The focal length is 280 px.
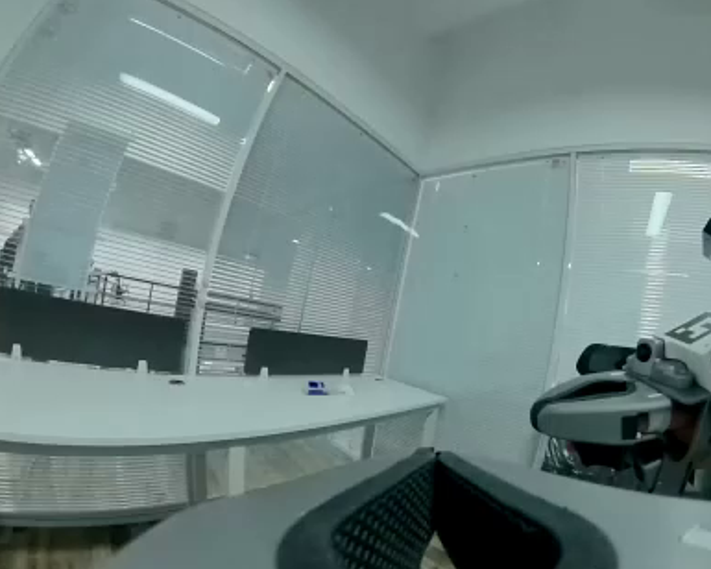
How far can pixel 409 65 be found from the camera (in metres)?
2.04

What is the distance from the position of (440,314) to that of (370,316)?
469 millimetres

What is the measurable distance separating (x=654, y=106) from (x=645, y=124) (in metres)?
0.18

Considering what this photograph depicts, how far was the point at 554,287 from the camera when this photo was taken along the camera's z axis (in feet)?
3.94

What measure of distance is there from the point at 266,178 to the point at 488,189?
1.33 m

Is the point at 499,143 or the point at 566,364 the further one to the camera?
the point at 499,143

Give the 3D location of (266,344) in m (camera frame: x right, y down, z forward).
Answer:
(-0.445, 0.288, 1.389)

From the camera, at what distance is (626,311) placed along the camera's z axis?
2.936 feet

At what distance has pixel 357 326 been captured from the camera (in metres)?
1.80

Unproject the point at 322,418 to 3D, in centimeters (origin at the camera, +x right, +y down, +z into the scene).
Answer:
(-14.1, 49.2, 99.0)

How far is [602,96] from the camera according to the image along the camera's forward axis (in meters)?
1.17

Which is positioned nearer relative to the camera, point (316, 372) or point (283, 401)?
point (283, 401)

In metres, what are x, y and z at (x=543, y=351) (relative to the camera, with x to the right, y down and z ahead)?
(0.937, 0.334, 1.159)

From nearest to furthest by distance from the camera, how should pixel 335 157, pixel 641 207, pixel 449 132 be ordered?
1. pixel 641 207
2. pixel 335 157
3. pixel 449 132

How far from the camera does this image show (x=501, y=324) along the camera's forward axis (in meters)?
1.38

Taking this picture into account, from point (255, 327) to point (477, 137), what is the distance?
6.335 ft

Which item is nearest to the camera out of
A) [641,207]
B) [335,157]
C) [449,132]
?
[641,207]

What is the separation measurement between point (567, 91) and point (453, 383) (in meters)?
2.14

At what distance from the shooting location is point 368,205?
184.8 cm

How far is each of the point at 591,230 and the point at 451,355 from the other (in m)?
1.08

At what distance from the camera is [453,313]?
1632 mm

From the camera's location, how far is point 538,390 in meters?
1.13
